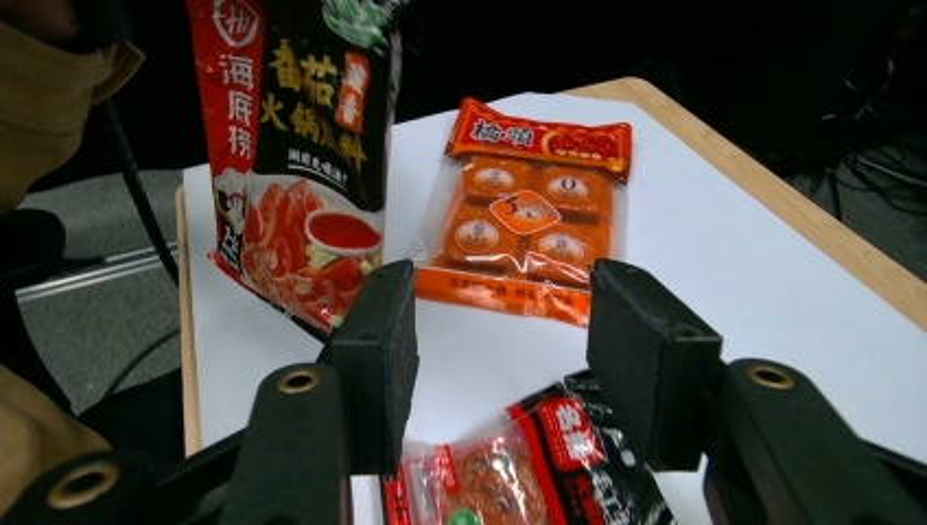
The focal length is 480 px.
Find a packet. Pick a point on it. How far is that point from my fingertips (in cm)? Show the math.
Where the fingertips would meet: pixel (500, 290), depth ~ 11.2 cm
Packet: pixel (517, 235), depth ~ 38.9 cm
Ahead = object depth - fingertip depth = 38.9 - 11.2 = 27.7 cm
Right of the fingertips ~ 3.5 cm
Down from the fingertips ~ -2.9 cm
Distance = sqrt(ahead**2 + right**2 + down**2) = sqrt(27.7**2 + 3.5**2 + (-2.9)**2) = 28.1 cm
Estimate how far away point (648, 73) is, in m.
1.476
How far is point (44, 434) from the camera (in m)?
0.317
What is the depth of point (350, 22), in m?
0.204
